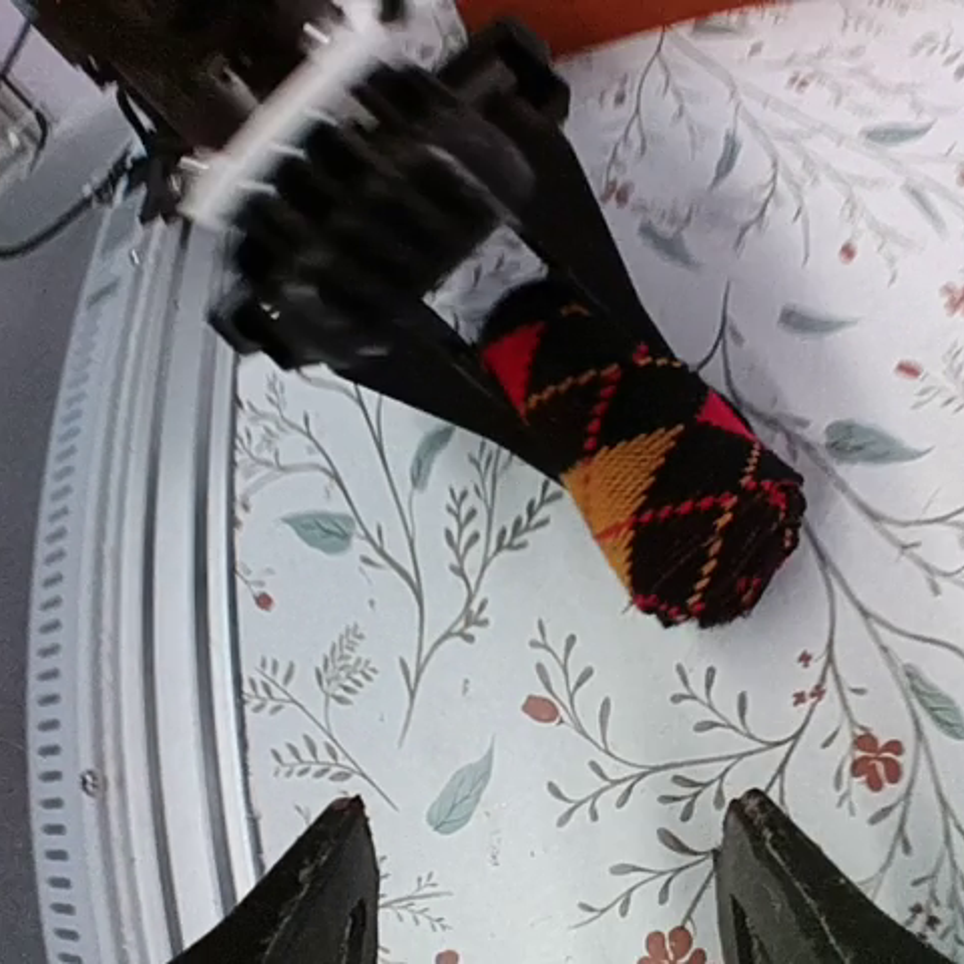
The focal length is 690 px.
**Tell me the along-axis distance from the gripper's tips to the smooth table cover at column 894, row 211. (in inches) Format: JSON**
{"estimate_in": 7}

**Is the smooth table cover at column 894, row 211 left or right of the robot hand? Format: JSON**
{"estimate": "right"}

